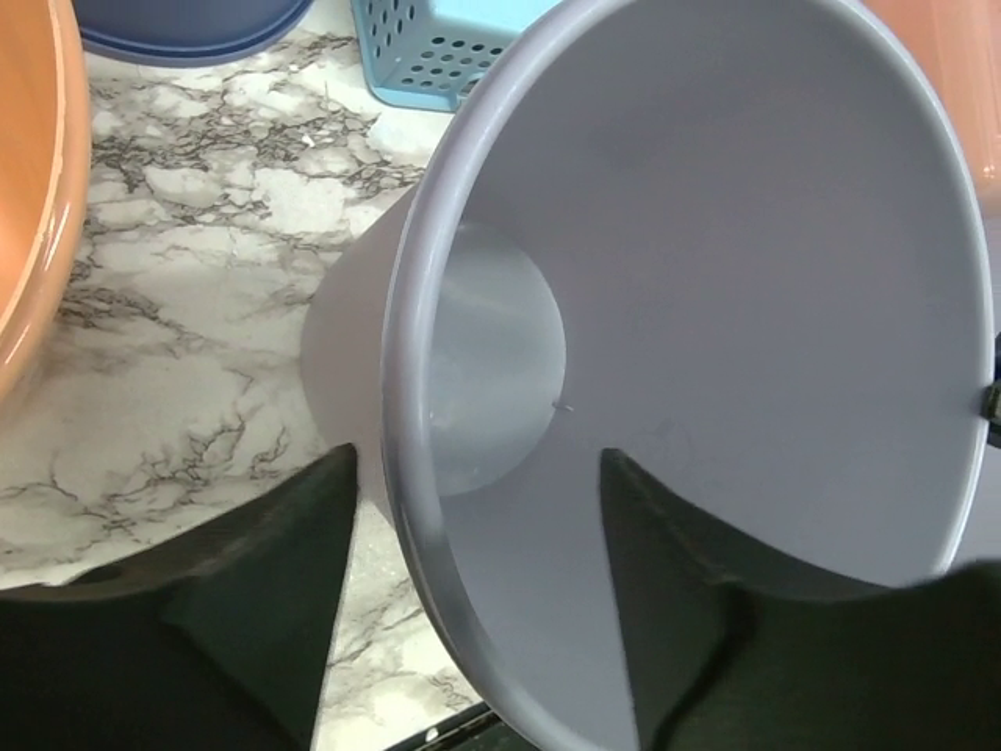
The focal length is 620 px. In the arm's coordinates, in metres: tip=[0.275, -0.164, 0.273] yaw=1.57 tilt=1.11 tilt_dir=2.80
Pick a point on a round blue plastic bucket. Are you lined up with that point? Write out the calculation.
Round blue plastic bucket: at (147, 32)
Going straight down, the gripper lands at: (249, 462)
Offset right in the image ≈ -0.070 m
Offset up in the image ≈ 0.238 m
Image right, in the arm's axes = (cos(yaw), sin(yaw)) = (cos(1.57), sin(1.57)) = (0.001, 1.000)
Image up, in the arm's axes = (-sin(yaw), cos(yaw)) = (-1.000, 0.001)
Move = offset right × image right + offset up × image up = -0.070 × (0.001, 1.000) + 0.238 × (-1.000, 0.001) = (-0.238, -0.070) m
Goal = tip + move = (0.275, -0.164) + (-0.238, -0.070) = (0.037, -0.234) m
Distance to move = √((-0.238)² + (-0.070)²) = 0.248 m
Lined up (within 0.02 m)? 0.248 ≥ 0.02, so no
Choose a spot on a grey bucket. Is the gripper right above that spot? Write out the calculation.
Grey bucket: at (685, 241)
Going straight down, the gripper lands at: (249, 462)
Offset right in the image ≈ 0.144 m
Offset up in the image ≈ 0.101 m
Image right, in the arm's axes = (cos(yaw), sin(yaw)) = (cos(1.57), sin(1.57)) = (0.001, 1.000)
Image up, in the arm's axes = (-sin(yaw), cos(yaw)) = (-1.000, 0.001)
Move = offset right × image right + offset up × image up = 0.144 × (0.001, 1.000) + 0.101 × (-1.000, 0.001) = (-0.101, 0.144) m
Goal = tip + move = (0.275, -0.164) + (-0.101, 0.144) = (0.174, -0.020) m
Distance to move = √((-0.101)² + 0.144²) = 0.176 m
Lined up (within 0.02 m)? 0.176 ≥ 0.02, so no
